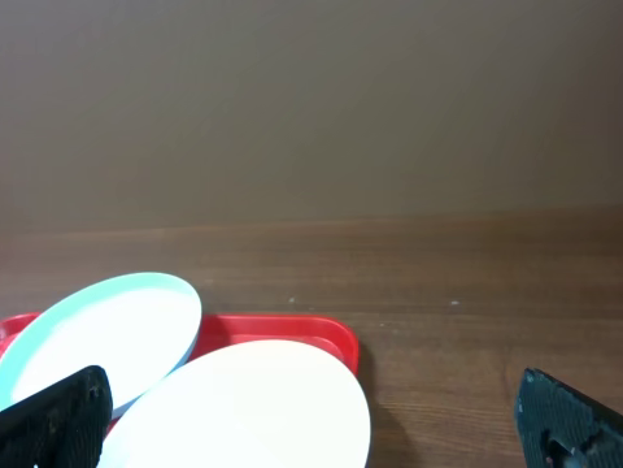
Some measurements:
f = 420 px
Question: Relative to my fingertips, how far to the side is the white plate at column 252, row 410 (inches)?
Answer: 1.8 inches to the left

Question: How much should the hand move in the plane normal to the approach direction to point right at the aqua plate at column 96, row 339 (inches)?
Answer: 8.6 inches to the left and 7.9 inches down

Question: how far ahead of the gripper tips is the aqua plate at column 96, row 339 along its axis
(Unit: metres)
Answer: 0.263 metres

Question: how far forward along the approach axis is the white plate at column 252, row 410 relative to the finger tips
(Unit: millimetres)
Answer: 160 millimetres

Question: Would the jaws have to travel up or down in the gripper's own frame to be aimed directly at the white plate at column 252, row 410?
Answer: down

